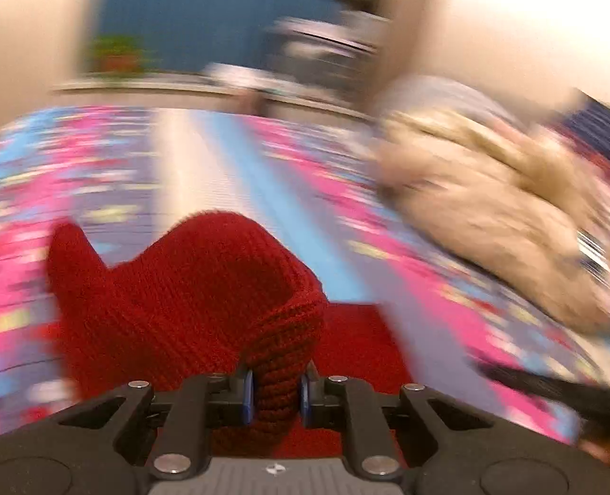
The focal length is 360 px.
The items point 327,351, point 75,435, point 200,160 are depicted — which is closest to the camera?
point 75,435

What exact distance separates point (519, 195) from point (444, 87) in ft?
1.488

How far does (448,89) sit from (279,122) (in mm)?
834

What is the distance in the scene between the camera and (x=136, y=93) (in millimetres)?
1697

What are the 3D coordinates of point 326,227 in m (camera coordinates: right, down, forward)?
(0.045, -0.042, 0.745)

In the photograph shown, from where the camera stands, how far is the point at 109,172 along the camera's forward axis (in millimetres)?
726

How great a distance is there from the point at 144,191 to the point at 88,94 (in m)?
1.436

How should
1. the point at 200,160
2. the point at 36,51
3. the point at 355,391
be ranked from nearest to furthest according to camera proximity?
1. the point at 355,391
2. the point at 200,160
3. the point at 36,51

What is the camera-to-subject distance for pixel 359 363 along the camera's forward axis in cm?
40.5

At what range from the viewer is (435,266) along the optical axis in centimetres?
73.0

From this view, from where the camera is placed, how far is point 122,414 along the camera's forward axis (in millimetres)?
70

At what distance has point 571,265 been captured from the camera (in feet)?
2.170

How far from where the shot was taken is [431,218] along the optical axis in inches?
33.24

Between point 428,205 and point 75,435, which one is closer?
point 75,435

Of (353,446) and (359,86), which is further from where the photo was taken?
(359,86)

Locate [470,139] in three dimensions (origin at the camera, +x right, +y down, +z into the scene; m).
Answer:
(0.436, -0.289, 0.829)

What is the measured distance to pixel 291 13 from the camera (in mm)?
2270

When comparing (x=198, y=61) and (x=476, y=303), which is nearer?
(x=476, y=303)

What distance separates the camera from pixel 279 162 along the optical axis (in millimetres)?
1073

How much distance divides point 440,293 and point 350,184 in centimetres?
52.2

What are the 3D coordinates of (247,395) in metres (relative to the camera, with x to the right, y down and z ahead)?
(-0.017, 0.044, 0.097)

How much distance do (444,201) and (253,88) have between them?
5.144 feet

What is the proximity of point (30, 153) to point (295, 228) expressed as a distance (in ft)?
2.538
